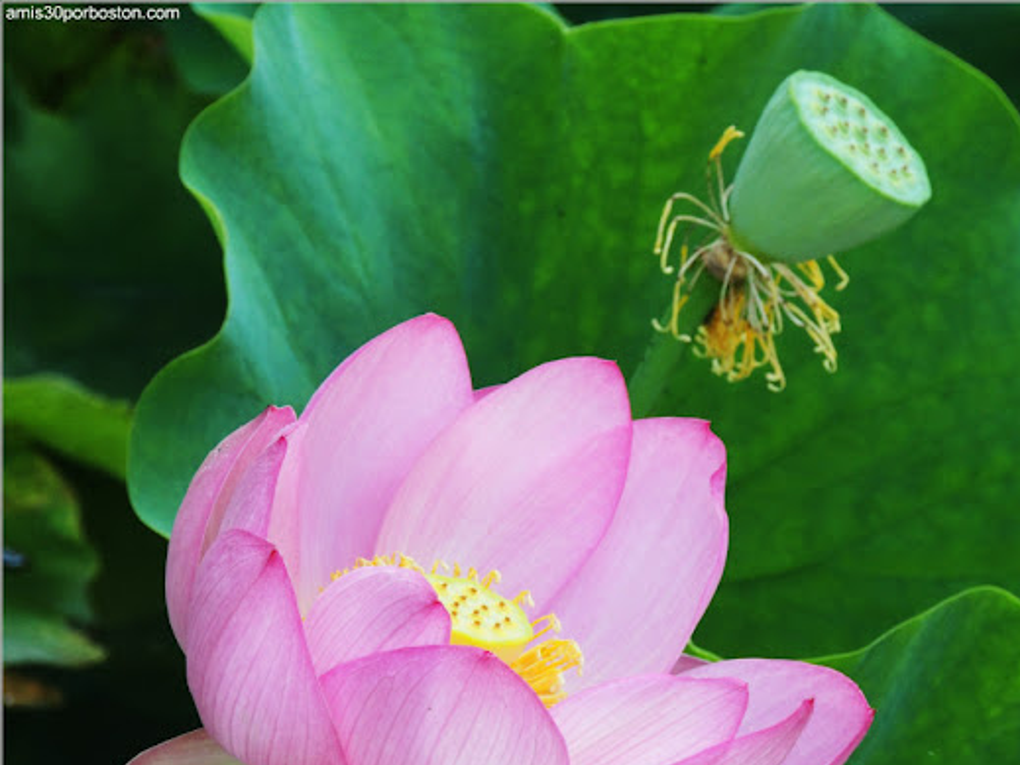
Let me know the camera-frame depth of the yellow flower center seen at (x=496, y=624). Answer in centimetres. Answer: around 65.2 cm
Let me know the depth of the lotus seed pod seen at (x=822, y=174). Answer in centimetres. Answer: around 66.9 cm
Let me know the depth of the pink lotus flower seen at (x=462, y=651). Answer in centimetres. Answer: around 55.2 cm
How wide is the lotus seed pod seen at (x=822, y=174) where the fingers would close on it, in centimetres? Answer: around 5.7 cm
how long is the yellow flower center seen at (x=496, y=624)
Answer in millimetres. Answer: around 70 mm
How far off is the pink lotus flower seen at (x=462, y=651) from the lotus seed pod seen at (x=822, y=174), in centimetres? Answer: around 19.9 cm
